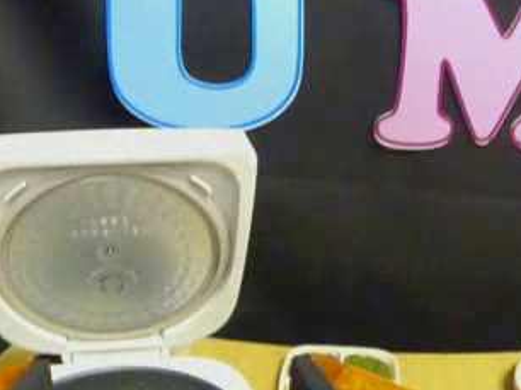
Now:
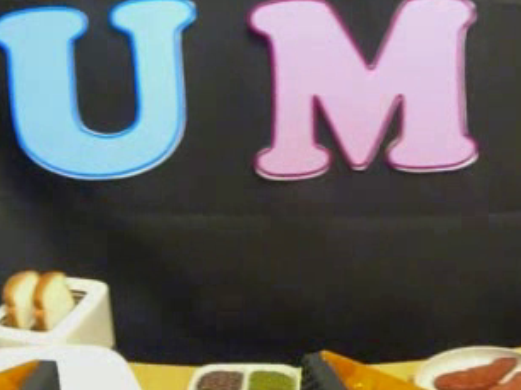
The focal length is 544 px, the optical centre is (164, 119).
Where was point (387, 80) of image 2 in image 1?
[520, 51]
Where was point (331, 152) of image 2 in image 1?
[455, 123]
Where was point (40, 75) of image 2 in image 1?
[142, 15]
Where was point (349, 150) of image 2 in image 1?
[474, 123]
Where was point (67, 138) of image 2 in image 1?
[168, 86]
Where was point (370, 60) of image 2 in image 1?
[505, 27]
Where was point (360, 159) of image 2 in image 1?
[483, 133]
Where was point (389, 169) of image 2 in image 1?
[511, 147]
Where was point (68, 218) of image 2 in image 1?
hidden
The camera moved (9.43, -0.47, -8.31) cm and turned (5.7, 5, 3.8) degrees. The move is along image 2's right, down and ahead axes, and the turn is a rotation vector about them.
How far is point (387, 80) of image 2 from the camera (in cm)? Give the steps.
Match in image 1: (520, 51)
Lens distortion: too large to triangulate
Estimated depth: about 75.7 cm
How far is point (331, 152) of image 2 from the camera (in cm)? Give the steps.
Match in image 1: (455, 123)
Lens distortion: too large to triangulate
Estimated depth: about 78.3 cm
